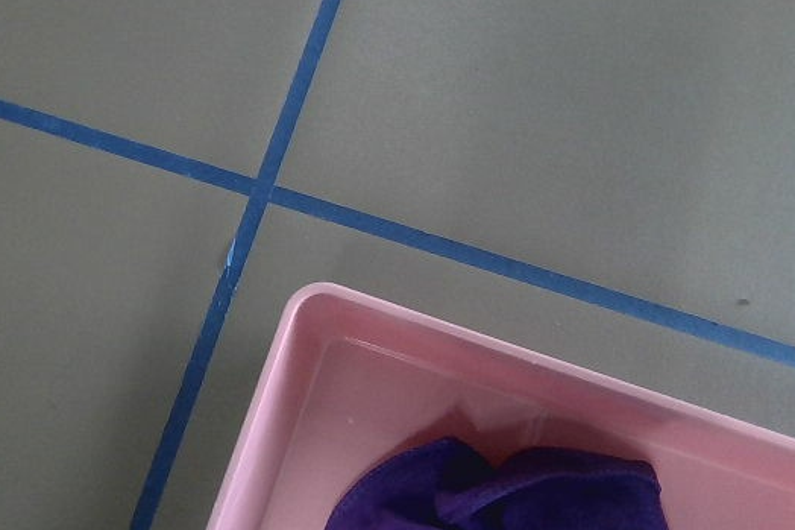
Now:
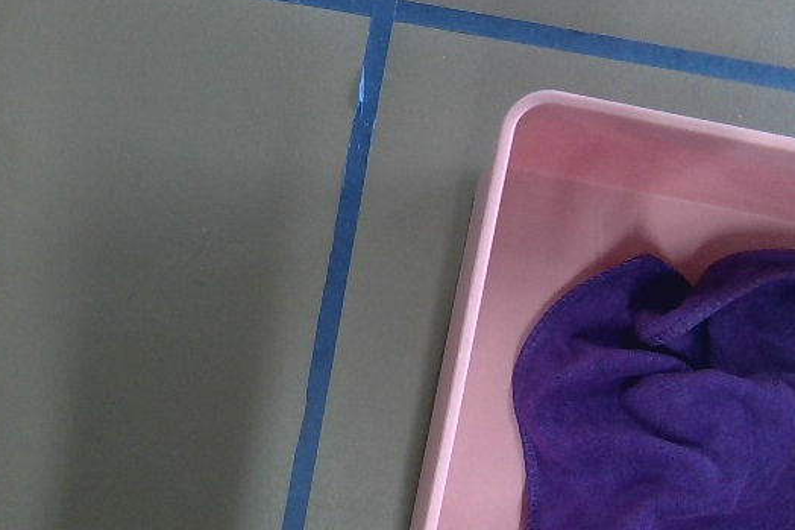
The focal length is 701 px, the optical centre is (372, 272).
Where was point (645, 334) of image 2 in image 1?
[440, 512]
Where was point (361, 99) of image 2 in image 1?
[229, 264]
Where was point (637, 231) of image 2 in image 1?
[457, 412]
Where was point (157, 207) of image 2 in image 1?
[30, 332]
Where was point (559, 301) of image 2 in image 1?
[374, 470]
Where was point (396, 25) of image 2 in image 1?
[270, 206]
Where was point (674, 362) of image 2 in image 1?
out of view
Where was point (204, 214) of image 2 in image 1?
[70, 345]
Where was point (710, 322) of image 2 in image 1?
[504, 509]
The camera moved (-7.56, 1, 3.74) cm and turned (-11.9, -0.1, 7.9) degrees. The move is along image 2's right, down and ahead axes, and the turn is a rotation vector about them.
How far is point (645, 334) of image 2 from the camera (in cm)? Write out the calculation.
Match in image 1: (440, 512)
Lens distortion: small
Corrected for the turn = (440, 512) rotated by (11.9, 0.1, -7.9) degrees = (459, 348)
Disparity in x = 459 − 645 = -186 px
Pixels from centre = 459 − 372 = 87 px
Depth = (focal length × move right − pixels from centre × move ahead) / disparity = (701 × (-7.56) − 87 × 3.74) / (-186) = (-5299.56 − 325.38) / (-186) = -5624.94 / (-186) = 30.2 cm
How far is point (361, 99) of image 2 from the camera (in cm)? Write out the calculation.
Match in image 1: (229, 264)
Lens distortion: small
Corrected for the turn = (229, 264) rotated by (11.9, 0.1, -7.9) degrees = (217, 137)
Disparity in x = 217 − 361 = -144 px
Pixels from centre = 217 − 372 = -155 px
Depth = (focal length × move right − pixels from centre × move ahead) / disparity = (701 × (-7.56) − (-155) × 3.74) / (-144) = (-5299.56 − (-579.7)) / (-144) = -4719.86 / (-144) = 32.8 cm
